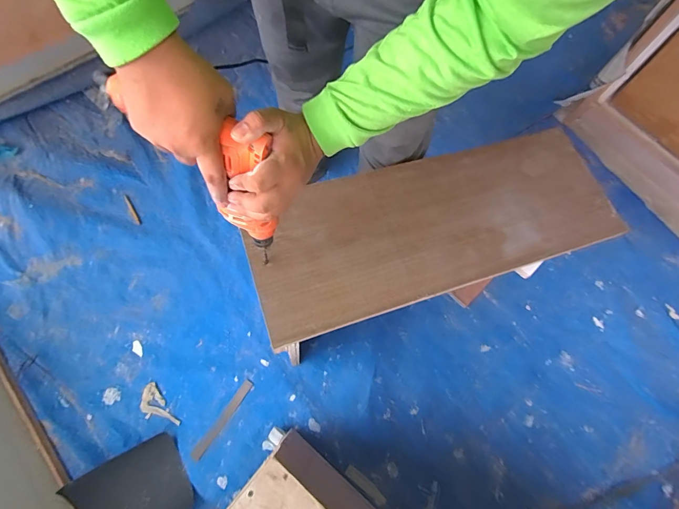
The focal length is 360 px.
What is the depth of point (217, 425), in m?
0.88
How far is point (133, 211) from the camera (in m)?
1.06
